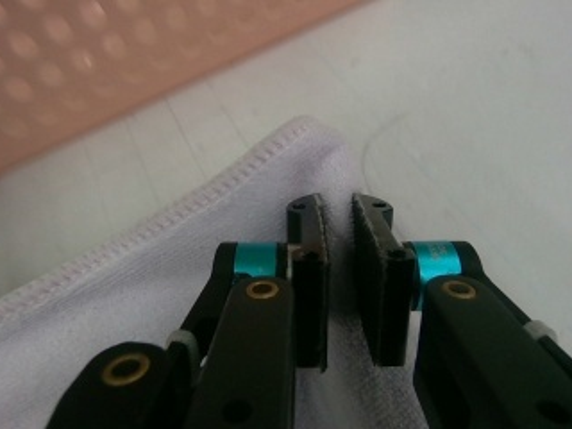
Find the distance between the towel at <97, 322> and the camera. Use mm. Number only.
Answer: 131
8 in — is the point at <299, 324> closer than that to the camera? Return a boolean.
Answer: true
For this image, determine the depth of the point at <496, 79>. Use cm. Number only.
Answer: 17.2
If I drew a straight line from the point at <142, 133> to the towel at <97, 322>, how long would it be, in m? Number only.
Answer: 0.100
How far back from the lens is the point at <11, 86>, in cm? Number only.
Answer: 16.5
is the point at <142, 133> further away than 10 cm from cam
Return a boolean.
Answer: true
